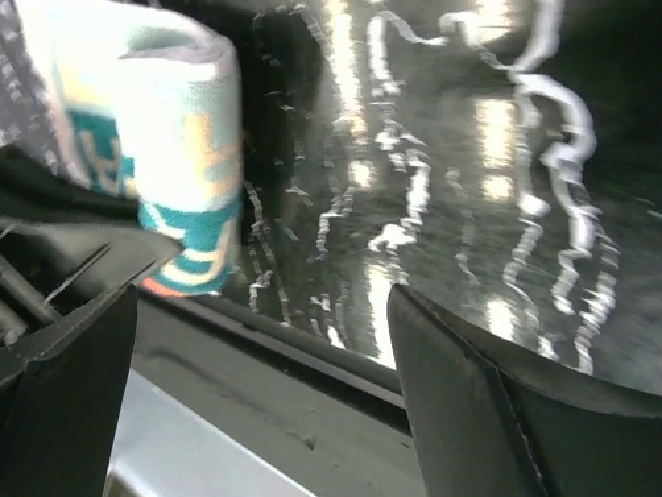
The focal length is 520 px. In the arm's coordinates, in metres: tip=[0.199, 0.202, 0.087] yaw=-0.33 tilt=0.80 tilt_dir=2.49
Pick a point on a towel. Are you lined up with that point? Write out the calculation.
Towel: at (140, 81)
Where the gripper would land if lowered straight down: (406, 189)
Error right in the image ≈ -0.090 m
Error up in the image ≈ 0.032 m
Image right, in the arm's axes = (cos(yaw), sin(yaw)) = (cos(-0.33), sin(-0.33)) = (0.946, -0.324)
Image up, in the arm's axes = (-sin(yaw), cos(yaw)) = (0.324, 0.946)
Move = error right × image right + error up × image up = -0.090 × (0.946, -0.324) + 0.032 × (0.324, 0.946) = (-0.075, 0.059) m
Goal = tip + move = (0.199, 0.202) + (-0.075, 0.059) = (0.124, 0.261) m
Length of the move = √((-0.075)² + 0.059²) = 0.095 m
Lined up (within 0.02 m)? 0.095 ≥ 0.02, so no
